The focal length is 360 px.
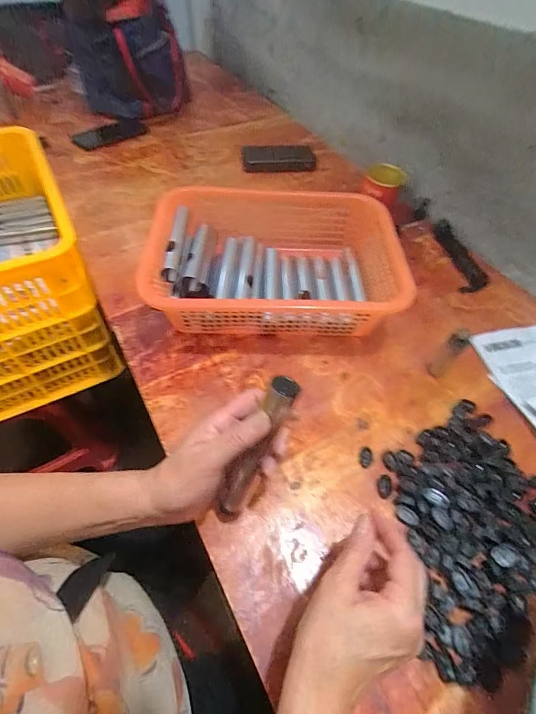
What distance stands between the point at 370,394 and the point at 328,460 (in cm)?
10.6

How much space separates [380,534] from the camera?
0.293 meters

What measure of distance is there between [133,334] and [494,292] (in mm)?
544

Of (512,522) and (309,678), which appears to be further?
(512,522)

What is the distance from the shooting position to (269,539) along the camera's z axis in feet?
1.149

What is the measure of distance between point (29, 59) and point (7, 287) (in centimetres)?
68.7

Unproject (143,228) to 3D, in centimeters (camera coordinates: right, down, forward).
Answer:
(-21.9, -22.7, 64.1)

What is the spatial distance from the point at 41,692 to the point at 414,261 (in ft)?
2.159

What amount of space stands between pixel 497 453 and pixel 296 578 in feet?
0.852

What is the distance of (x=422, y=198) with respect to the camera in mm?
655

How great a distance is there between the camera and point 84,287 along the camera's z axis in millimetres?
559

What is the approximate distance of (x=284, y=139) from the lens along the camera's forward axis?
887 mm

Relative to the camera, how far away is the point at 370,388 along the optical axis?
46.0 centimetres

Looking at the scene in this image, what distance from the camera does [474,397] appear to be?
1.487 ft

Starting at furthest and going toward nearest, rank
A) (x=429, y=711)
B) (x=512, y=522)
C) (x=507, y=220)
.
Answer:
(x=507, y=220) → (x=512, y=522) → (x=429, y=711)

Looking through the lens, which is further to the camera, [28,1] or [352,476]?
[28,1]

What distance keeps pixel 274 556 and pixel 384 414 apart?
204 mm

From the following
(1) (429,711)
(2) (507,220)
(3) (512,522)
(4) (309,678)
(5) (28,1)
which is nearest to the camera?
(4) (309,678)

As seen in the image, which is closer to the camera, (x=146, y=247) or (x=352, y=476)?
(x=352, y=476)

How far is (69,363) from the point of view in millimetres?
657

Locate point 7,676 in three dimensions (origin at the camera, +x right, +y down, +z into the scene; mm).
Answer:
(-142, 174, 197)

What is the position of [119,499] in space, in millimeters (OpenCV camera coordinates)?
(-120, 115, 291)

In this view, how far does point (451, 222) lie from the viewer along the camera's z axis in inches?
24.69
